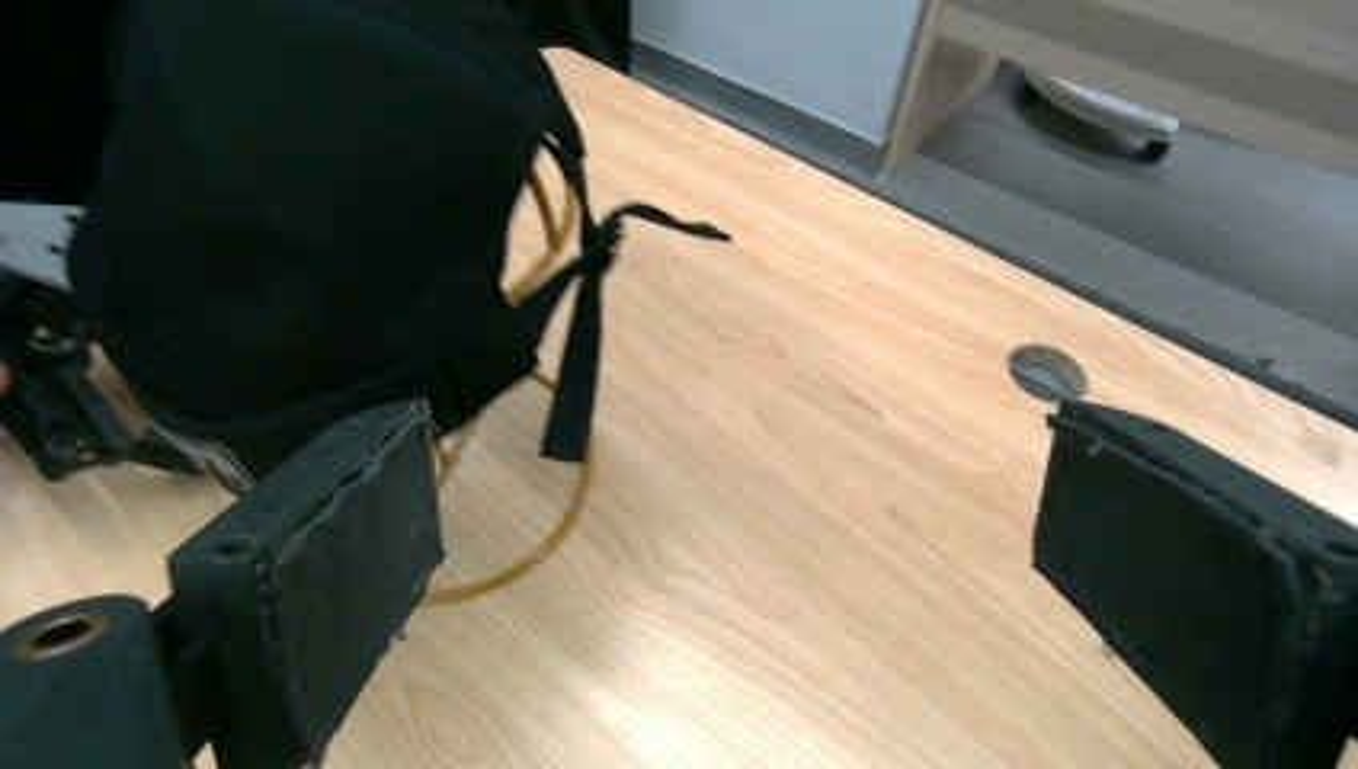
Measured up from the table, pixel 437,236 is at 0.209 m.
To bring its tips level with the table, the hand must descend 0.239 m.
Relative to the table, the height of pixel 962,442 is 0.000 m.
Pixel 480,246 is 0.201 m above the table.
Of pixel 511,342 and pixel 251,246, pixel 251,246 is higher.
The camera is 0.330 m above the table.
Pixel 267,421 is 0.181 m above the table.
